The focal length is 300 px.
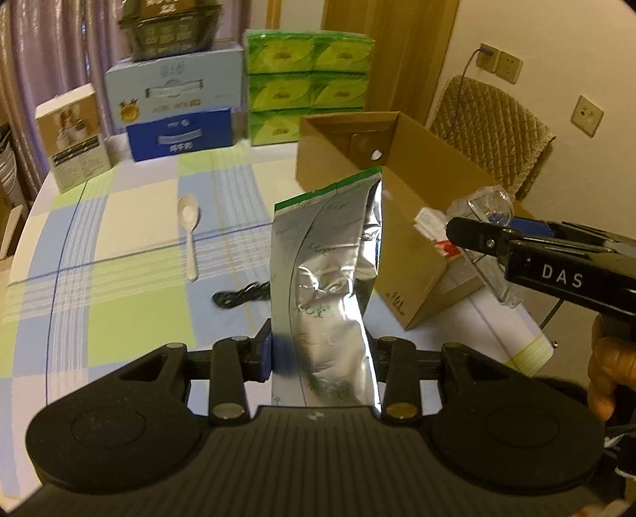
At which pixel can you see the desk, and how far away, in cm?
[119, 247], 38.5 cm

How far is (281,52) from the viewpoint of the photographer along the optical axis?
0.471 m

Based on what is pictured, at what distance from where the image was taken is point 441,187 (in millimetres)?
484

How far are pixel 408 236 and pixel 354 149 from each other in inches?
11.85

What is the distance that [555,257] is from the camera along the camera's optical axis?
0.325 feet

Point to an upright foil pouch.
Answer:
[326, 271]

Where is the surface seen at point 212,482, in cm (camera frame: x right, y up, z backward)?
(-1.8, -4.0, -3.8)

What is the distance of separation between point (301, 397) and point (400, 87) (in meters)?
1.035

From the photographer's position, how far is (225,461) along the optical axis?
0.044m

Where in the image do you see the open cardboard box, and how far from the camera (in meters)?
[397, 222], 0.301 meters

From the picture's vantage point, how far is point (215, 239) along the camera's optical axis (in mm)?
419

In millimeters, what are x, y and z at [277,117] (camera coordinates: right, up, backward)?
(-80, 285, -574)

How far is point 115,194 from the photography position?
45.9 cm

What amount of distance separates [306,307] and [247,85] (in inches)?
21.45

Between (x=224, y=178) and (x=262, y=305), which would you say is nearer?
(x=262, y=305)

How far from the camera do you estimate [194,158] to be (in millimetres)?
557

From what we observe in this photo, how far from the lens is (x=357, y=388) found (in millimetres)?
96

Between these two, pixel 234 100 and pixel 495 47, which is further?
pixel 495 47

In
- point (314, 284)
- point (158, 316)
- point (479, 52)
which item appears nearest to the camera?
point (314, 284)

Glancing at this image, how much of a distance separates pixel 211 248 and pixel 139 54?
0.410 meters
